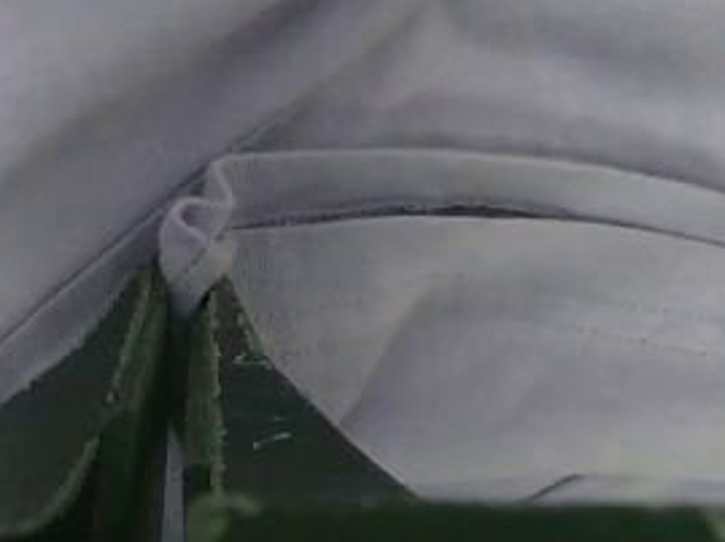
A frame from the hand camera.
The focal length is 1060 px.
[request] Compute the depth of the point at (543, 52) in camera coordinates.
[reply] 183 mm
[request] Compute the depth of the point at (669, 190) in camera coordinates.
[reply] 197 mm
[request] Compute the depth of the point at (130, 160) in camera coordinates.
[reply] 160 mm
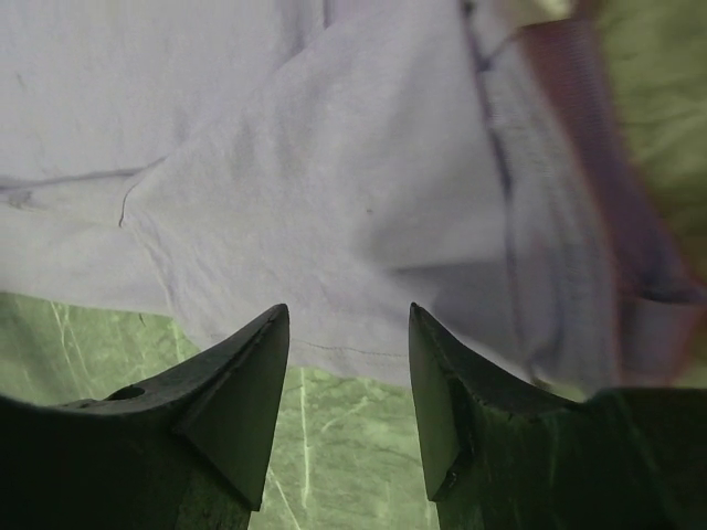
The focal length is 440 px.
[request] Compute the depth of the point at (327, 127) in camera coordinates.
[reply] 165 mm
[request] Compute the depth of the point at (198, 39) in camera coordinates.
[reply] 183 mm
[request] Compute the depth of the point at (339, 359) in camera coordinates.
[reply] 207 mm
